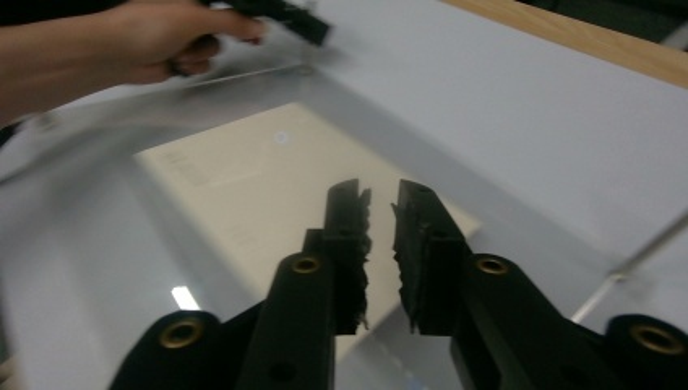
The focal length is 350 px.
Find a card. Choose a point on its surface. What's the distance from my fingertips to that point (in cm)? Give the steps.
Where the fingertips would meet: pixel (371, 215), depth ~ 11.2 cm
Card: pixel (244, 187), depth ~ 28.7 cm
Forward = object depth - fingertip depth = 28.7 - 11.2 = 17.5 cm
Right of the fingertips ~ -8.9 cm
Down from the fingertips ~ -1.2 cm
Distance = sqrt(forward**2 + right**2 + down**2) = sqrt(17.5**2 + (-8.9)**2 + (-1.2)**2) = 19.7 cm
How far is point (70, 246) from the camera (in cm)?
27.4
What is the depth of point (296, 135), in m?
0.315
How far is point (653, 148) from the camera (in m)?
0.261
